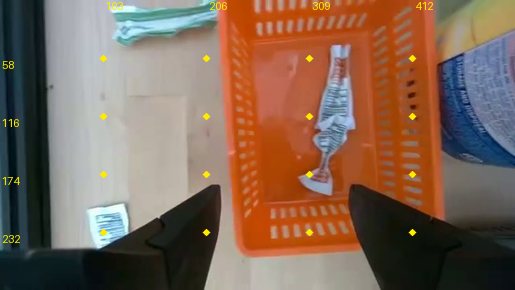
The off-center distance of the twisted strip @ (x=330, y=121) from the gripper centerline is 4 centimeters to the right.
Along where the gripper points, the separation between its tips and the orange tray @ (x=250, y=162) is 6 centimeters.
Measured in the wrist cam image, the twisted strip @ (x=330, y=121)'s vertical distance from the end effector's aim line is 1 centimeter up.
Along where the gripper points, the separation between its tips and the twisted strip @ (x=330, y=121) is 8 centimeters.
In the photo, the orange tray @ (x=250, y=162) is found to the left of the gripper.
